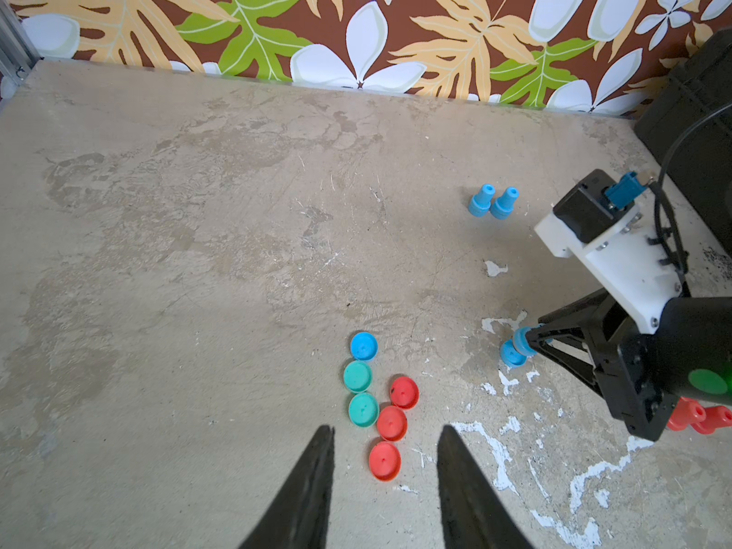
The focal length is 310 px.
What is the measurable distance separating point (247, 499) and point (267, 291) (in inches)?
6.34

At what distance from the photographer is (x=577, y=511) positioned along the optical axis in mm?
254

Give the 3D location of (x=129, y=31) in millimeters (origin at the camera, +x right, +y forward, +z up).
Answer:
(-330, 454, 321)

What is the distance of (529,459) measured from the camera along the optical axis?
270mm

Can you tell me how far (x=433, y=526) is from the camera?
0.240 meters

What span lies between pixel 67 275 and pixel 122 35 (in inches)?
14.25

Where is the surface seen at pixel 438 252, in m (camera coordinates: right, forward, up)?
(0.090, 0.368, 0.026)

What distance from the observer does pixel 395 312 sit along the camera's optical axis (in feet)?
1.059

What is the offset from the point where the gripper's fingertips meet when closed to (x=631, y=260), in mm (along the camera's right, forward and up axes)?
(162, 88, 57)

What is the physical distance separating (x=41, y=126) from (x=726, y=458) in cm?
81.9

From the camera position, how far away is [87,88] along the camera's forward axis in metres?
0.422

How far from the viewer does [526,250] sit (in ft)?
1.271

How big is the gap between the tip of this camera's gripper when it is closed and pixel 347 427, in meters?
0.187

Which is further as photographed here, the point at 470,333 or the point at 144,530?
the point at 470,333

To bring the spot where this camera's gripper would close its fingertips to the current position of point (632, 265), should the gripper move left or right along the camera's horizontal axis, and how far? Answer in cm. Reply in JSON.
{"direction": "right", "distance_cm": 16.2}

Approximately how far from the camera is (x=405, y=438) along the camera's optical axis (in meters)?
0.267

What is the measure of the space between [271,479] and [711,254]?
657 millimetres

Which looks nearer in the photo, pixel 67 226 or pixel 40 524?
pixel 40 524

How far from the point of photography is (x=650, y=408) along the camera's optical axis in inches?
6.83

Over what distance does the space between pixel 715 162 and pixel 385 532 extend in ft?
2.218

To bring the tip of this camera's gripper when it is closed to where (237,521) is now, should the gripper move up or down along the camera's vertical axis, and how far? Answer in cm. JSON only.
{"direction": "down", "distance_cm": 11.6}

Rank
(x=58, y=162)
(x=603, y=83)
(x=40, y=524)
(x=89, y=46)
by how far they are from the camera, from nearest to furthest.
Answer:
1. (x=40, y=524)
2. (x=58, y=162)
3. (x=89, y=46)
4. (x=603, y=83)

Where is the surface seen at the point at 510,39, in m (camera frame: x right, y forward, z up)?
(0.247, 0.498, 0.374)

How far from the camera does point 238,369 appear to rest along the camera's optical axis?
279 mm

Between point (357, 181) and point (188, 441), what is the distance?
1.015ft

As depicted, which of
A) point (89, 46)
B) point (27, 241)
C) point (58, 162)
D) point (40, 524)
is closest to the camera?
point (40, 524)

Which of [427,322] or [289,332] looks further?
[427,322]
